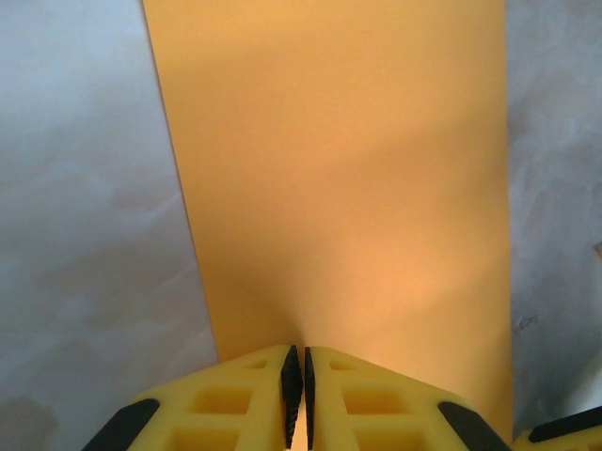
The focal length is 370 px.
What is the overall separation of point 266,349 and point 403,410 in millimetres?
33

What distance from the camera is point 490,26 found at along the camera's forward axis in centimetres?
11.4

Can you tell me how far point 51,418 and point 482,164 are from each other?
13.1 cm

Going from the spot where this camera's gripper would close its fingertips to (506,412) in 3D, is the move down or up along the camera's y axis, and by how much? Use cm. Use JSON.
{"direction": "down", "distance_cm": 3.5}

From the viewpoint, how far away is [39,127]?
0.066 m

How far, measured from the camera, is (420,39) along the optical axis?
102 millimetres

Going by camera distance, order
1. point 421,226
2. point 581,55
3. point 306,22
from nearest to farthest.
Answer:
point 306,22, point 421,226, point 581,55

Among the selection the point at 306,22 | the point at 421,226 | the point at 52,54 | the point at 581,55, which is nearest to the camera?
the point at 52,54

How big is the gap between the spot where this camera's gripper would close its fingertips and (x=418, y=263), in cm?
4.6

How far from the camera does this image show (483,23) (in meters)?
0.113

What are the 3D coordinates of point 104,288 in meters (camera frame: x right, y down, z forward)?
(-0.038, 0.012, 0.073)

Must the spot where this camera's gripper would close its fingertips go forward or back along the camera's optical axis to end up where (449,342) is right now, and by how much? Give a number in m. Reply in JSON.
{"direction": "forward", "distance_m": 0.026}

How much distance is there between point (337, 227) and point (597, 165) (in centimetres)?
12.7

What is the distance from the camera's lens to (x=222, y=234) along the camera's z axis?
0.271 ft

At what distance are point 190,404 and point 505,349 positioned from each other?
118 millimetres

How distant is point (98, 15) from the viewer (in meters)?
0.068

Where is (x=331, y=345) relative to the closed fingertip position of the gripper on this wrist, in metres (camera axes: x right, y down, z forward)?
(0.009, -0.003, 0.005)

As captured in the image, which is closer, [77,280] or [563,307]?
[77,280]

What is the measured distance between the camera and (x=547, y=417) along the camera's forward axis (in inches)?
5.93

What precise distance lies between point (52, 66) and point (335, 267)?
74 millimetres

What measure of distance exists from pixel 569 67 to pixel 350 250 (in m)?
0.114

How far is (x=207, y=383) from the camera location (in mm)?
71

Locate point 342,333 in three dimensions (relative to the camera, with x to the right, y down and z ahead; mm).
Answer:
(13, 28, 100)

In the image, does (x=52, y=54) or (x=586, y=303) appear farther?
(x=586, y=303)

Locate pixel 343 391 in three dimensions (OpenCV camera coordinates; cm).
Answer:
(0.9, 3.0, 6.9)

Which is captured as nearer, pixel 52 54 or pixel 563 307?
pixel 52 54

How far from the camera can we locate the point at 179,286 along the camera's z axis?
0.080m
